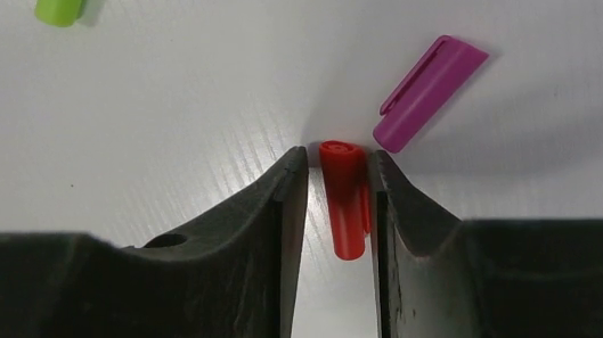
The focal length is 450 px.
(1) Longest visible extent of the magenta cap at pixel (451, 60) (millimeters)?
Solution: 40 mm.
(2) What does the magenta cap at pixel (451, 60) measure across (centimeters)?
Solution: 1.4 cm.
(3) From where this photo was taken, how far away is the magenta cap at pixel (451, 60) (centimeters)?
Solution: 13.1 cm.
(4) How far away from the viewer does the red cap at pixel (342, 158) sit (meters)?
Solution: 0.141 m.
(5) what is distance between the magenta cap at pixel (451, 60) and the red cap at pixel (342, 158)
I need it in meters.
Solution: 0.045 m.
